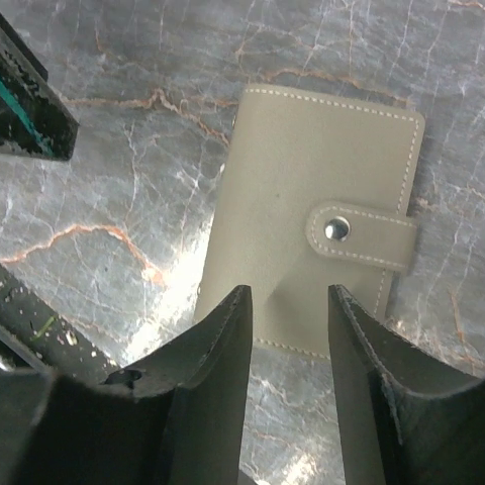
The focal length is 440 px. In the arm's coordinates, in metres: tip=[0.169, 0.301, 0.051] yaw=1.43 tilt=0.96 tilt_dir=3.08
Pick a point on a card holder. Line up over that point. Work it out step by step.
Card holder: pixel (315, 229)
Where the gripper would land: (299, 291)
Error right in the picture: about 0.007 m
Error up in the picture: about 0.024 m
Picture right, in the arm's axes = (cos(yaw), sin(yaw)) = (cos(1.43), sin(1.43)) = (0.140, 0.990)
Picture up, in the arm's axes = (-sin(yaw), cos(yaw)) = (-0.990, 0.140)
Move = error right * picture right + error up * picture up = 0.007 * (0.140, 0.990) + 0.024 * (-0.990, 0.140) = (-0.023, 0.010) m
Target = tip + move = (0.169, 0.301) + (-0.023, 0.010) = (0.146, 0.311) m
Distance to move = sqrt((-0.023)^2 + 0.010^2) = 0.025 m
Lined up already (within 0.02 m)? 0.025 >= 0.02, so no
